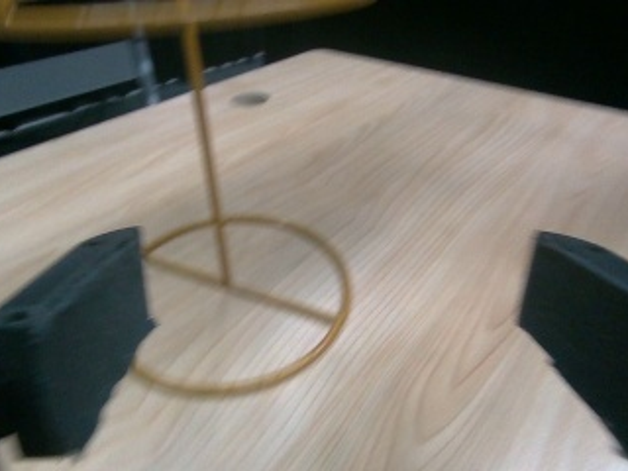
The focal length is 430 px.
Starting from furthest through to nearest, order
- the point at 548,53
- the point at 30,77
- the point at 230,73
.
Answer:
the point at 230,73
the point at 30,77
the point at 548,53

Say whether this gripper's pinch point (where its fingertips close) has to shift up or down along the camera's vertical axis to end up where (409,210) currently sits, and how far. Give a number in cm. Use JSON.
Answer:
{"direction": "up", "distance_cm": 2.8}

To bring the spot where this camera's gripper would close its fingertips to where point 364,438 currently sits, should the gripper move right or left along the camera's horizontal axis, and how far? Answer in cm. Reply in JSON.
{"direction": "right", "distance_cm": 1.9}

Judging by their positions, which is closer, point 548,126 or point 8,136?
point 548,126

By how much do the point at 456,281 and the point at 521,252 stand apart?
0.06 metres

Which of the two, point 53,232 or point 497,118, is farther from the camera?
point 497,118

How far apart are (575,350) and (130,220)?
33.3 cm

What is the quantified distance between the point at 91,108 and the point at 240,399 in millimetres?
2222

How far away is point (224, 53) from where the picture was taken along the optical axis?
251.8 centimetres

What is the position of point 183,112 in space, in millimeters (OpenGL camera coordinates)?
(-163, 153, -525)

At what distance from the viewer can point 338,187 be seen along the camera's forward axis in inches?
15.25

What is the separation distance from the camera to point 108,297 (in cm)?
7.4

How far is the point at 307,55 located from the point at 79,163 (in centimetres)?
44.3

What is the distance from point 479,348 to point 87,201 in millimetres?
332

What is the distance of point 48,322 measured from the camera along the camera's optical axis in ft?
0.19

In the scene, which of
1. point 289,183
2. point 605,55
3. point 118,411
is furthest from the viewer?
point 605,55

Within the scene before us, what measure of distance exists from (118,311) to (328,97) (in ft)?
1.76

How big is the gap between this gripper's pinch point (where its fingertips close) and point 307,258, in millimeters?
195

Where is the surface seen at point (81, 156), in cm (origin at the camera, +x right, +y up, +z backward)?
(-24.3, 8.3, -43.3)

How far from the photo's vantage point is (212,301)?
273 millimetres

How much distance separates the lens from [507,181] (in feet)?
1.30

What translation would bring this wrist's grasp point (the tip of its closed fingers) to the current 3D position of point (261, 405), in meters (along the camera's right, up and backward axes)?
(-0.031, -0.080, -0.103)

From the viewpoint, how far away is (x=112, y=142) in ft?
1.51

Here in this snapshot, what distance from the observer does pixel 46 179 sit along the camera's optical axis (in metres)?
0.40

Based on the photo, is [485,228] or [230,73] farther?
[230,73]

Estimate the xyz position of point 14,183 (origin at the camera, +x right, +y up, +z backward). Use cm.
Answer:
(-28.4, 4.9, -38.9)

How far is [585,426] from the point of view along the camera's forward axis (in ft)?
0.69
